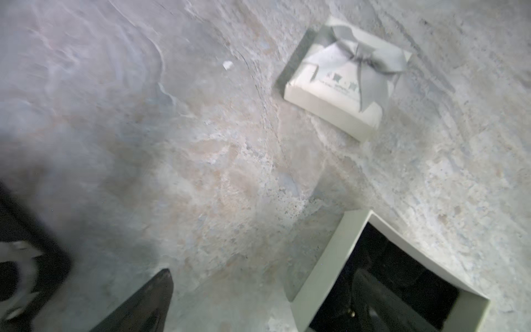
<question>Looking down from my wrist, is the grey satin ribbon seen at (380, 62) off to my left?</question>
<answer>nope</answer>
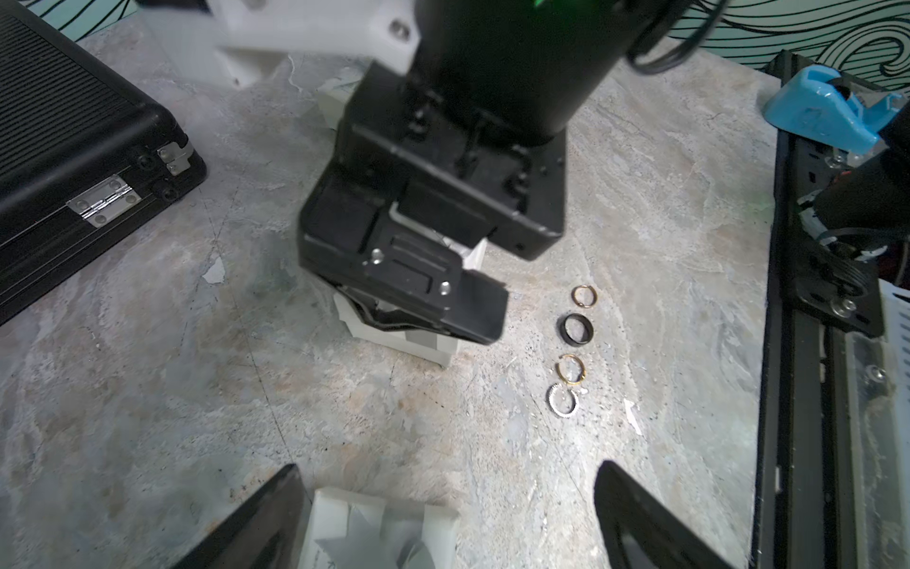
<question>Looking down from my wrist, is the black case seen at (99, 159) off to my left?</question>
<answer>yep</answer>
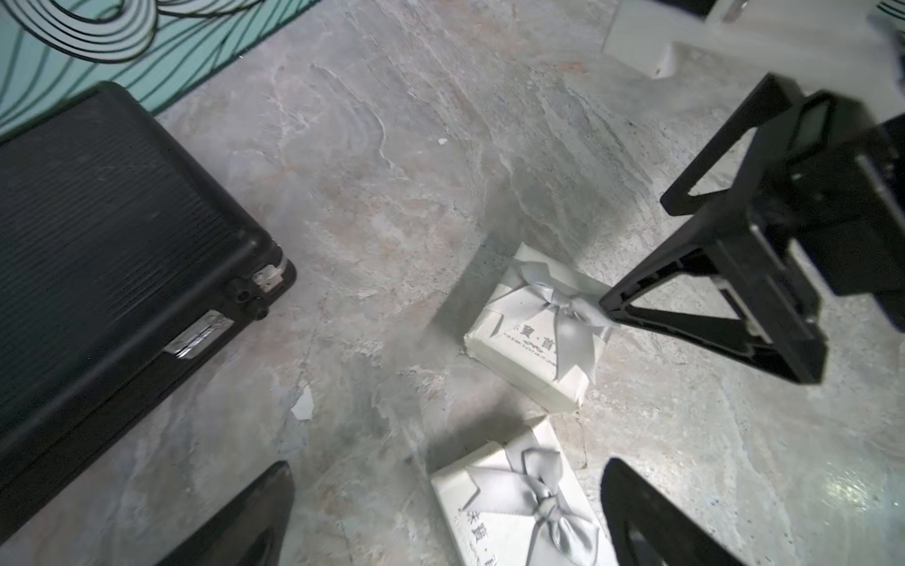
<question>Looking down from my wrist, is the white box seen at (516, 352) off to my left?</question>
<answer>nope</answer>
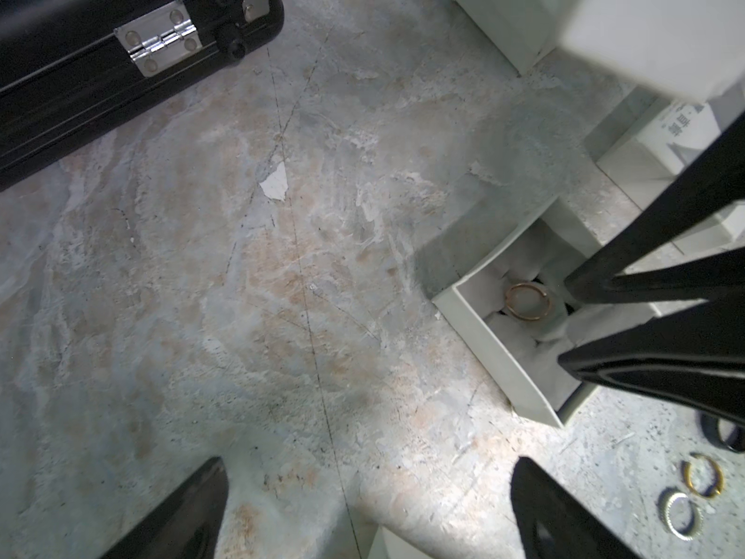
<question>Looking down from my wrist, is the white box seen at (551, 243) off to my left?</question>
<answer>nope</answer>
